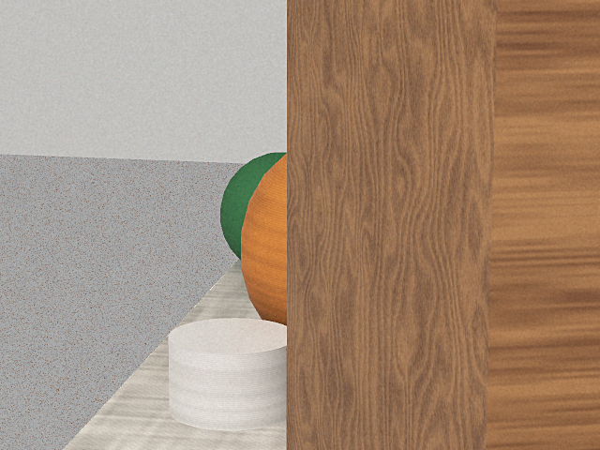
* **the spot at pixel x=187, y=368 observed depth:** 47 cm
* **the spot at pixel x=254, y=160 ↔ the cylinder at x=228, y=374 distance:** 16 cm
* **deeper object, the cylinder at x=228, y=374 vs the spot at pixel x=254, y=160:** the spot at pixel x=254, y=160
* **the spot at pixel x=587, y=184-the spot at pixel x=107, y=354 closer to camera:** the spot at pixel x=587, y=184
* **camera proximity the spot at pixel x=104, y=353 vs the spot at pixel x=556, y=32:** the spot at pixel x=556, y=32
